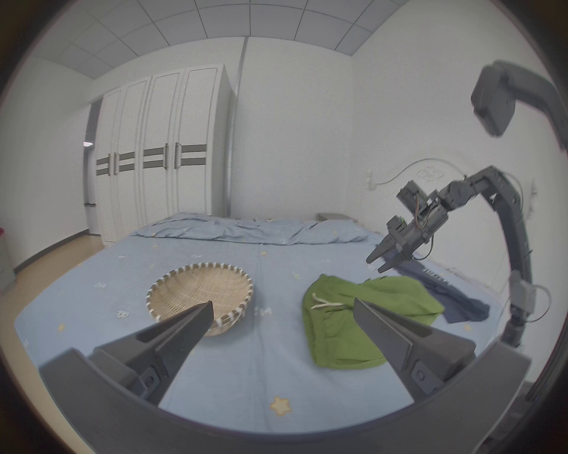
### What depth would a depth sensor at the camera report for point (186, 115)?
1.042 m

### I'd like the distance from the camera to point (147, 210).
1.208 m

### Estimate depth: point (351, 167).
1.830 m

